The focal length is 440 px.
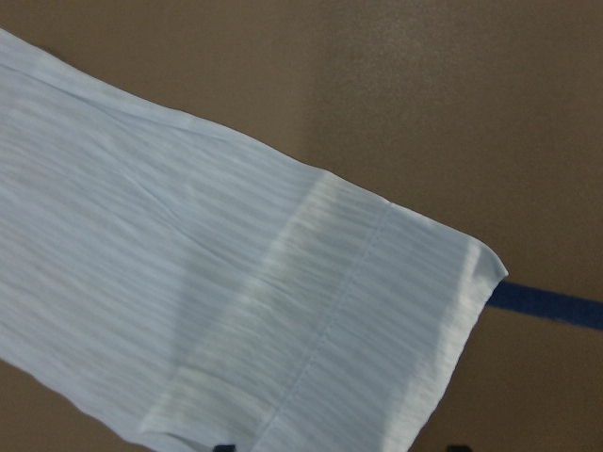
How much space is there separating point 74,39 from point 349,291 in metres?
0.151

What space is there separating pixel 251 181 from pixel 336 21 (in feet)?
0.234

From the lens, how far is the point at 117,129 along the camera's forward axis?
175 millimetres

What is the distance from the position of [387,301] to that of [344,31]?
106mm

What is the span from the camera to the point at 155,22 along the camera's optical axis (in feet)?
0.579

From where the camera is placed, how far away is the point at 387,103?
16.7 cm

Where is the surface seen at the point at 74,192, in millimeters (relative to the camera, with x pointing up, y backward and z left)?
(13, -174, 91)

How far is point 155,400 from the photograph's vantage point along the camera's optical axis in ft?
0.545

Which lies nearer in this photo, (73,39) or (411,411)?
(411,411)

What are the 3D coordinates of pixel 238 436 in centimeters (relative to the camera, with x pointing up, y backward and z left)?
(-7.9, -16.3, 2.4)

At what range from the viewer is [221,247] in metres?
0.168

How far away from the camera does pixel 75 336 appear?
0.170 m

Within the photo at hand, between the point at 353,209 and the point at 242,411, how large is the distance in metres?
0.087

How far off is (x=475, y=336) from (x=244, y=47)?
0.141 meters

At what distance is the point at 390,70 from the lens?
16.8 centimetres

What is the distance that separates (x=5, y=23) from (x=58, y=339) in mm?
134

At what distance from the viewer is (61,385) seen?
0.169 meters

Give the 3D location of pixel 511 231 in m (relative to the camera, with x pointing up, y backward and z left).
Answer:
(-0.002, -0.160, -0.077)

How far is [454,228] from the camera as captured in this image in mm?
162
